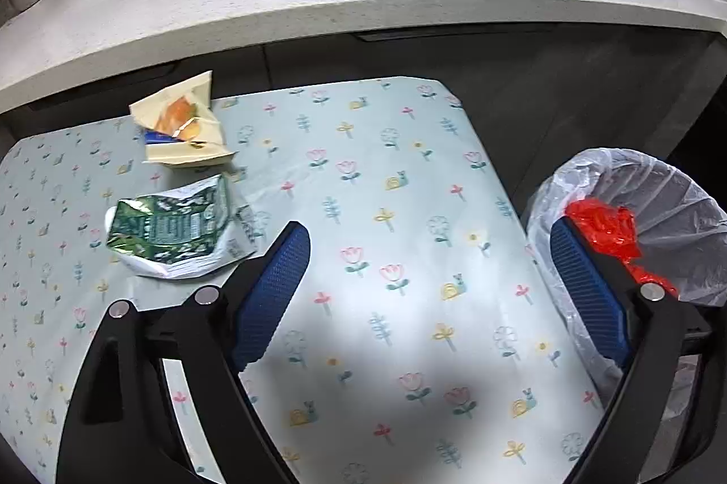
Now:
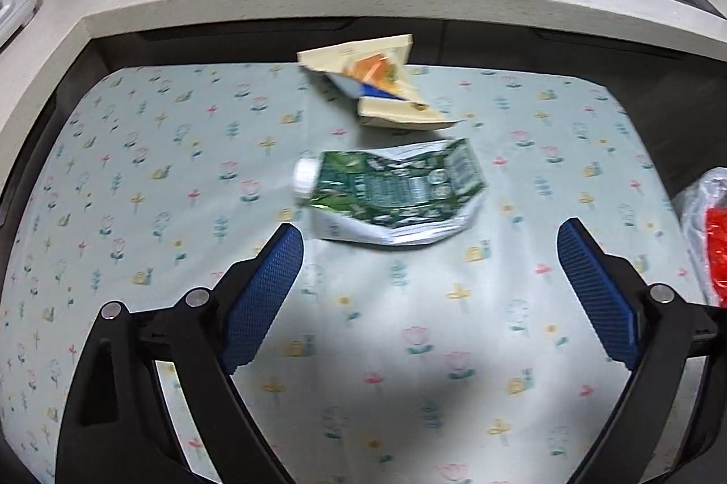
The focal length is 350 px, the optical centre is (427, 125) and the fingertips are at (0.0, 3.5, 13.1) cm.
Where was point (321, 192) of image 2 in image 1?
[112, 236]
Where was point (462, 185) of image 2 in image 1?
[219, 219]
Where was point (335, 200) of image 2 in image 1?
[124, 242]
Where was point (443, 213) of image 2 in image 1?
[208, 247]
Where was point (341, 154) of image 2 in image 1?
[134, 200]
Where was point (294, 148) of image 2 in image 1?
[122, 196]
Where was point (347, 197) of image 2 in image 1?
[133, 238]
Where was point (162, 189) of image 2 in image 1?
[45, 244]
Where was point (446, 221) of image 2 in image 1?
[208, 255]
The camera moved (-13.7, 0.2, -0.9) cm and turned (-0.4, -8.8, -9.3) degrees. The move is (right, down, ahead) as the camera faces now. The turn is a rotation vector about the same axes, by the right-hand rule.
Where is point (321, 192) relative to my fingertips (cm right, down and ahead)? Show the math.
Match in image 1: (112, 236)
Lens distortion: too large to triangulate
Estimated depth: about 19.9 cm
Right of the camera: about -6.3 cm
Down from the camera: about 4.0 cm
Offset = (right, down, depth) - fingertips = (-6.3, 4.0, 19.9) - (0.0, 3.5, 13.1) = (-6.3, 0.5, 6.8) cm
Would closing now pinch that exact spot? no
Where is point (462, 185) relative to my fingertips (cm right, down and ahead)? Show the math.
Match in image 1: (219, 219)
Lens distortion: too large to triangulate
Estimated depth: about 22.4 cm
Right of the camera = (x - centre x) * depth / focal length = (462 - 427) * 22.4 / 350 = 2.2 cm
Down from the camera = (y - centre y) * depth / focal length = (185 - 125) * 22.4 / 350 = 3.8 cm
Offset = (right, down, depth) - fingertips = (2.2, 3.8, 22.4) - (0.0, 3.5, 13.1) = (2.2, 0.3, 9.3) cm
Would closing now pinch that exact spot? no
